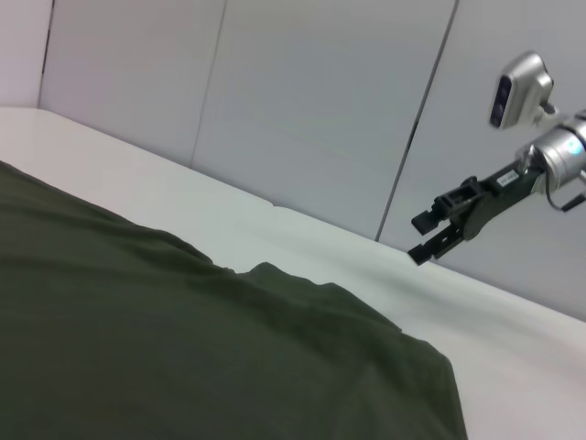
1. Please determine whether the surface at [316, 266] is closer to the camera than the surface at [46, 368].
No
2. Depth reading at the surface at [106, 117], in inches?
43.4 inches
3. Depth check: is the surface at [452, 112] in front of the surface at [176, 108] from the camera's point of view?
Yes
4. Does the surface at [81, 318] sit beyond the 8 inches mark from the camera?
Yes
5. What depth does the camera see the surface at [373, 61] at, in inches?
34.0 inches
